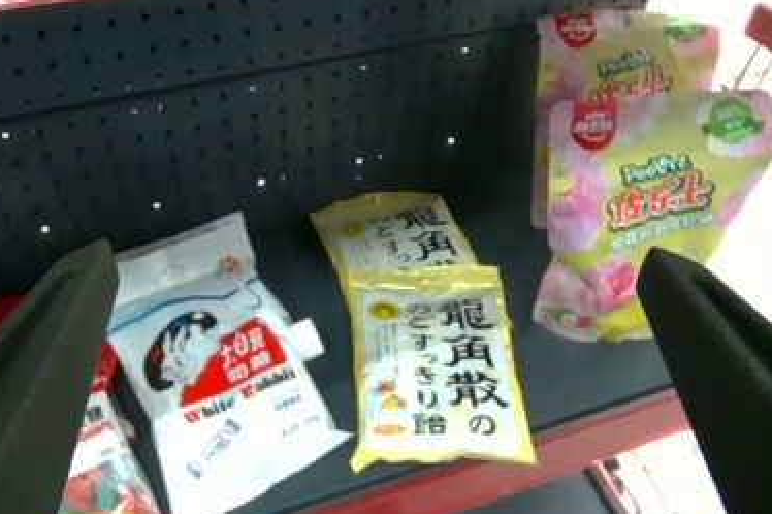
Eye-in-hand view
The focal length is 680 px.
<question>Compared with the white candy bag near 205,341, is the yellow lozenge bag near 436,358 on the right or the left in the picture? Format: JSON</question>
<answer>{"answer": "right"}</answer>
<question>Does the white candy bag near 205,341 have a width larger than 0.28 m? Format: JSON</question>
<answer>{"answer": false}</answer>
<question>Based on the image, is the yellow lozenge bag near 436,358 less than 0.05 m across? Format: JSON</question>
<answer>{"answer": false}</answer>
